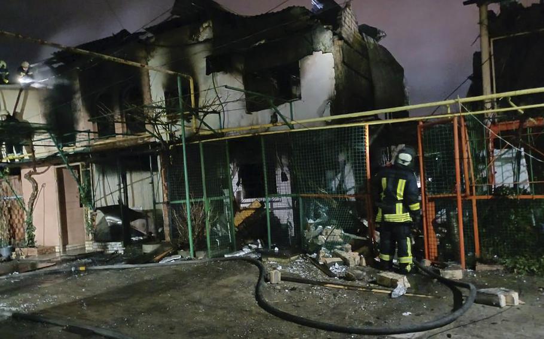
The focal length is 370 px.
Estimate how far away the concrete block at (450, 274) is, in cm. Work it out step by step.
Endpoints: (440, 275), (463, 274)
Physical size ~ 34.4 cm
Apparent size = sqrt((463 - 440)**2 + (275 - 274)**2) = 23 px
Distance from the camera = focal length * physical size / apparent size = 370 * 34.4 / 23 = 553.4 cm
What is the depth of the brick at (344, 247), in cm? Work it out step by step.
Endpoints: (335, 246), (351, 249)
Physical size ~ 32.3 cm
Apparent size = sqrt((351 - 335)**2 + (249 - 246)**2) = 16 px
Distance from the camera = focal length * physical size / apparent size = 370 * 32.3 / 16 = 746.9 cm
